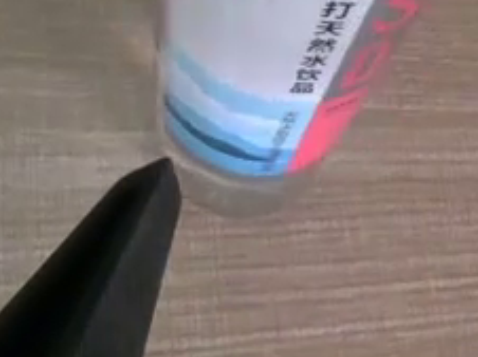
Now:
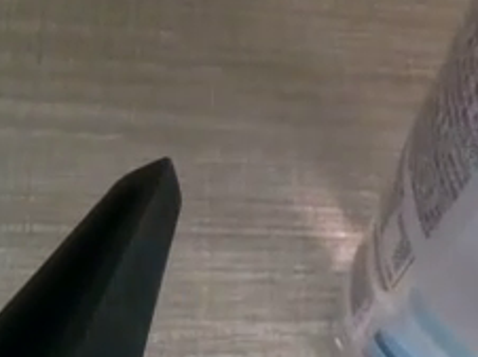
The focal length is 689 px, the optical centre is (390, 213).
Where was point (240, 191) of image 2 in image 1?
[73, 24]
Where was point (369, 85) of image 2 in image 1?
out of view
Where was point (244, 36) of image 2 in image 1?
out of view
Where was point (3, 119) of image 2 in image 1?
out of view
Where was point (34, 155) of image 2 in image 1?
out of view
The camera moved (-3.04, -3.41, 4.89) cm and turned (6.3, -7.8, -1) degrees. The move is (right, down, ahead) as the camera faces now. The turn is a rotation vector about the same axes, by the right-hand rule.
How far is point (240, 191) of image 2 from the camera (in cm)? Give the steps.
Same point in image 1: (73, 24)
Lens distortion: small
With the camera's turn undone = (73, 24) rotated by (-6.3, 7.8, 1) degrees = (189, 106)
Shift in y = 106 − 191 = -85 px
Pixels from centre = 106 − 213 = -107 px
Depth = (focal length × move down − pixels from centre × move ahead) / shift = (689 × (-3.41) − (-107) × 4.89) / (-85) = (-2349.49 − (-523.23)) / (-85) = -1826.26 / (-85) = 21.5 cm
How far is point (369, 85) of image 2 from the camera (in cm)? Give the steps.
Same point in image 1: out of view, so can't triangulate
Depth ≈ 23.6 cm
